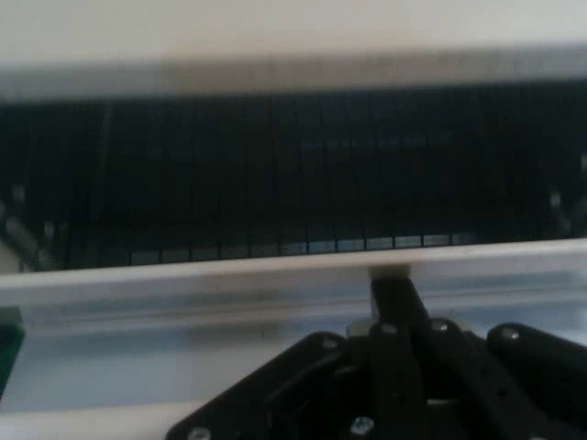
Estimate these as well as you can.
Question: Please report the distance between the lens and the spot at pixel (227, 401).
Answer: The spot at pixel (227, 401) sits about 4.4 inches away.

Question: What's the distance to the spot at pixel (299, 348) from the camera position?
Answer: 5.1 inches or so.

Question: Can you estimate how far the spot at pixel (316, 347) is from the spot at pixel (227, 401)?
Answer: 1.1 inches

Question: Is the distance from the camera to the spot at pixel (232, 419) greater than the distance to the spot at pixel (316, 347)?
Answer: No

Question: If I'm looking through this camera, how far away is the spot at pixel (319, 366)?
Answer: Maybe 4.9 inches.

